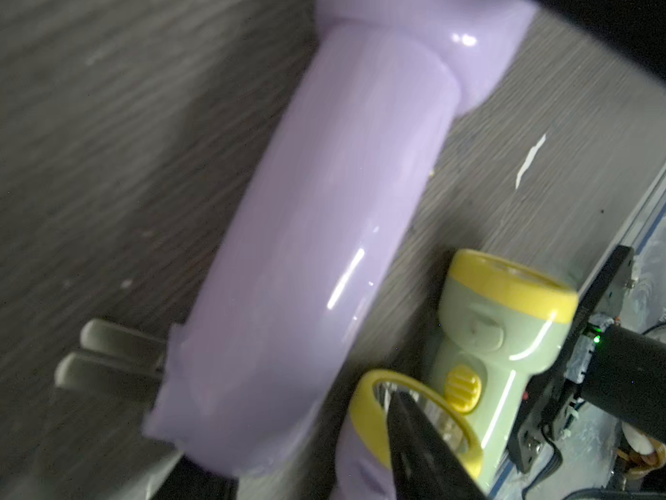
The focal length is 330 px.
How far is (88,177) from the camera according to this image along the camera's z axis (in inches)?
2.45

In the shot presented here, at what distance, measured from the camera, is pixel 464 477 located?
2.71 inches

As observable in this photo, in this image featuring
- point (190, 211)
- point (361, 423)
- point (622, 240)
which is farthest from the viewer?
point (622, 240)

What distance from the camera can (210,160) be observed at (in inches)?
2.99

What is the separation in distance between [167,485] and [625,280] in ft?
1.30

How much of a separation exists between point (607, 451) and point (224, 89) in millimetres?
711

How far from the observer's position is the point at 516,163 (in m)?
0.17

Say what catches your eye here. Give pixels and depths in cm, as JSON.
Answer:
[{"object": "plug", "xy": [113, 377], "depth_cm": 7.6}]

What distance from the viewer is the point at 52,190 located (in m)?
0.06

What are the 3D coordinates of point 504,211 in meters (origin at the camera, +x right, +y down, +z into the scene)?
(0.086, -0.019, 0.170)

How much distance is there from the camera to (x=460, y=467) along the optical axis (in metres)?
0.07

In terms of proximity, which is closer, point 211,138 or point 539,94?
point 211,138

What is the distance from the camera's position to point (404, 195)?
6.4cm

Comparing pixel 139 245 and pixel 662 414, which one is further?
pixel 662 414

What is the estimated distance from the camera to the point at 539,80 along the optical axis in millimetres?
159

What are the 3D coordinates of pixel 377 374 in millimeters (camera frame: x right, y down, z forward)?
(17, 45, 131)

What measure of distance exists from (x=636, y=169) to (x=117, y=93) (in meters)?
0.40

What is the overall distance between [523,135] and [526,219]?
0.05m
